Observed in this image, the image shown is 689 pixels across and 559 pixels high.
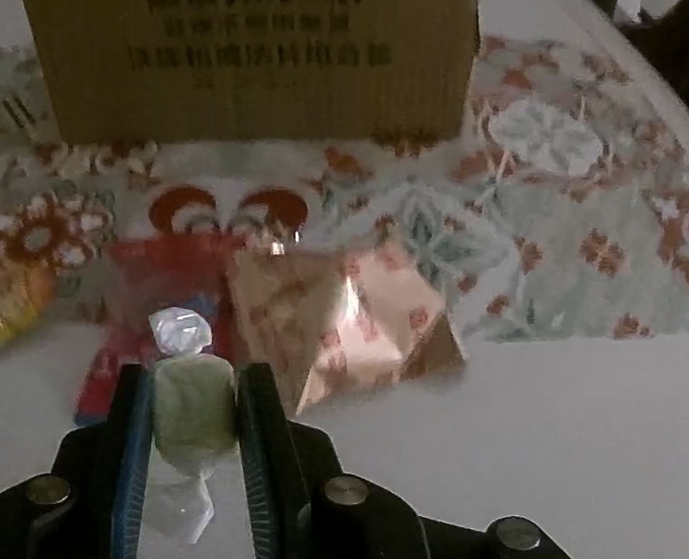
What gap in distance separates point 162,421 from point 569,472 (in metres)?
0.148

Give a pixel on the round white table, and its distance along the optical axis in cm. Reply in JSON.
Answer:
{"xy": [607, 480], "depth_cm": 18.3}

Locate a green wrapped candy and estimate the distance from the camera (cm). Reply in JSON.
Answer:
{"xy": [191, 405], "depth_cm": 10.4}

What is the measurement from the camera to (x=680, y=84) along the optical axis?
57.0cm

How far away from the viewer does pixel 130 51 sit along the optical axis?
25.4 centimetres

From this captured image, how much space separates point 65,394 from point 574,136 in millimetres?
306

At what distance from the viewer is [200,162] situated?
11.41 inches

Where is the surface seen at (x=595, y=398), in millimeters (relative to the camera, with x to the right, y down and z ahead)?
(99, 46, 206)

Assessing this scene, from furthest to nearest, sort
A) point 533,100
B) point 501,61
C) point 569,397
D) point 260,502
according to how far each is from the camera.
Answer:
point 501,61
point 533,100
point 569,397
point 260,502

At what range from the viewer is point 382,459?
0.187m

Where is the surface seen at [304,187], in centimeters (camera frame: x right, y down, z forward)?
(-1.9, -4.5, 27.9)

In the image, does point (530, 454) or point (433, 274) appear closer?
point (530, 454)

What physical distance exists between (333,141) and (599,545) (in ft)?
0.772

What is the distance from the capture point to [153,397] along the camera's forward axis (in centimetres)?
10.2

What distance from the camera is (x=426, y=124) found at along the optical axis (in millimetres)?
303

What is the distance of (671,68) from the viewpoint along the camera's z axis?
1.845ft

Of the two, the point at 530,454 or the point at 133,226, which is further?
the point at 133,226

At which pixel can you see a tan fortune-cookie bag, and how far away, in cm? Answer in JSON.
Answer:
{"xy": [341, 321], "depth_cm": 18.0}

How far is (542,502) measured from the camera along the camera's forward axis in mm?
178

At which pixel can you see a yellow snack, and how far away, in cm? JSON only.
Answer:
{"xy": [5, 307], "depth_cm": 19.5}

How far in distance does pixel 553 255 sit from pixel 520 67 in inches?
7.38
